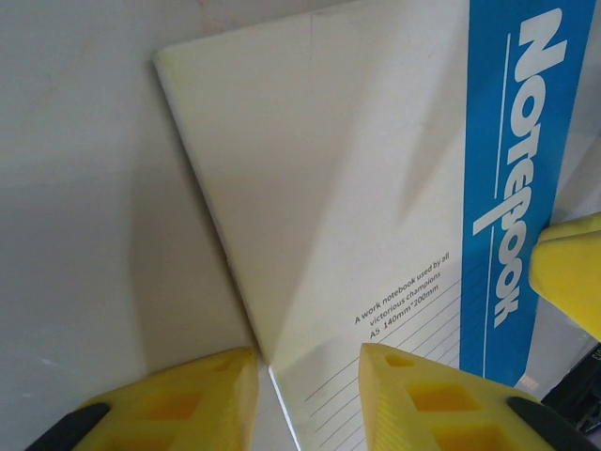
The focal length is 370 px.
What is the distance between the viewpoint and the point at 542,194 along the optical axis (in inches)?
5.89

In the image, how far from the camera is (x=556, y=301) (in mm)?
109

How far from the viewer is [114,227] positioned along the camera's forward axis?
64 millimetres

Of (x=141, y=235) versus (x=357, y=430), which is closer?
(x=141, y=235)

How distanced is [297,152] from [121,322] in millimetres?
49

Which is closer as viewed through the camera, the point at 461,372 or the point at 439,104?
the point at 461,372

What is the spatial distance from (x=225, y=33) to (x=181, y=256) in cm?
4.2

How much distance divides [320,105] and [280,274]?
0.128 ft

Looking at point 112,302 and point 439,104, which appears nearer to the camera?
point 112,302

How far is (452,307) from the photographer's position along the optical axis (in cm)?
13.9

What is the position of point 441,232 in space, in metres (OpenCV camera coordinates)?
(0.045, 0.002, 0.119)

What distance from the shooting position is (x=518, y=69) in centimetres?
11.1

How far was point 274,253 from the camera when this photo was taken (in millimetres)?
84

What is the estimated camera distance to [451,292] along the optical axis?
13.5 cm

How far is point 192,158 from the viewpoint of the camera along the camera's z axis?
0.220ft

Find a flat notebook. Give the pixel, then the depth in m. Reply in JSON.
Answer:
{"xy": [330, 188], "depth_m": 0.087}

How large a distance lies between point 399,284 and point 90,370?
8.5cm

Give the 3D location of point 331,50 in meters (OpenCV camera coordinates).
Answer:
(0.006, -0.036, 0.075)
